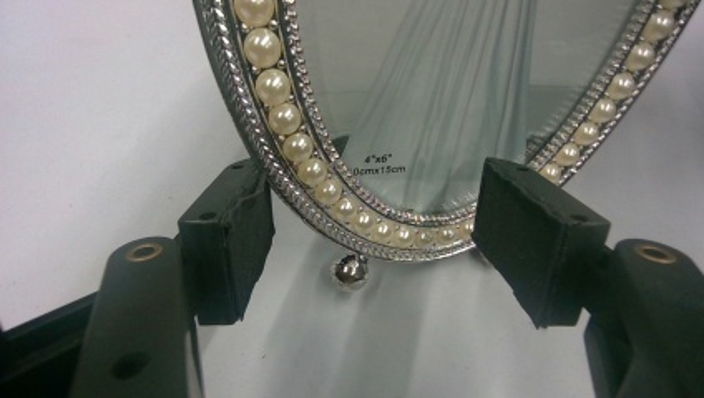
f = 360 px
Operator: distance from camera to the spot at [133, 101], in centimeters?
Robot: The z-distance from the camera to the spot at [133, 101] is 16.2cm.
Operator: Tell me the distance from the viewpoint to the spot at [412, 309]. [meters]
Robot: The camera sees the spot at [412, 309] at a depth of 0.124m.
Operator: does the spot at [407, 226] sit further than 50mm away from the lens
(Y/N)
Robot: Y
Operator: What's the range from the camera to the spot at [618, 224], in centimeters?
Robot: The spot at [618, 224] lies at roughly 15.6cm from the camera.
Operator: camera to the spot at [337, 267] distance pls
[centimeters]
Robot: The spot at [337, 267] sits 12.2cm from the camera.
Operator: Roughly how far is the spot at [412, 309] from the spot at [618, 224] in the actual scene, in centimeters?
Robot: A straight line from the spot at [412, 309] to the spot at [618, 224] would be 10.4cm long.
